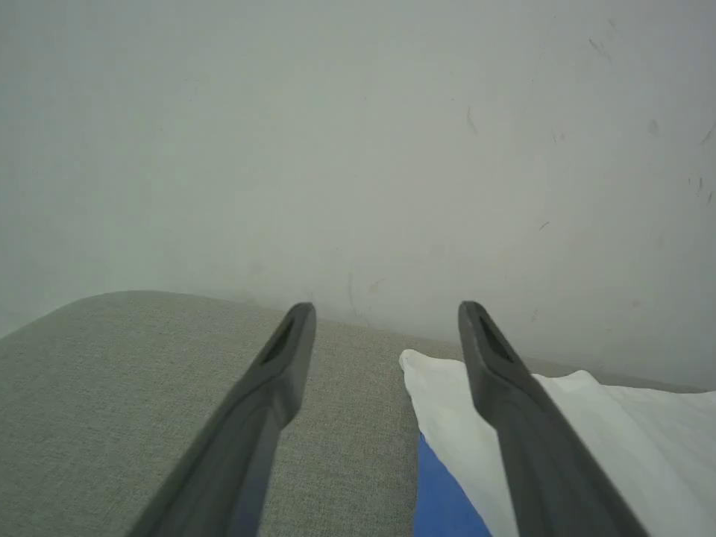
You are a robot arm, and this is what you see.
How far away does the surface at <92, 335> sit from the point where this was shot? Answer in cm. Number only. 36.0
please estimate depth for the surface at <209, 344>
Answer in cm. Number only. 35.4
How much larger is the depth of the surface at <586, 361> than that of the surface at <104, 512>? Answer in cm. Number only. 30.2
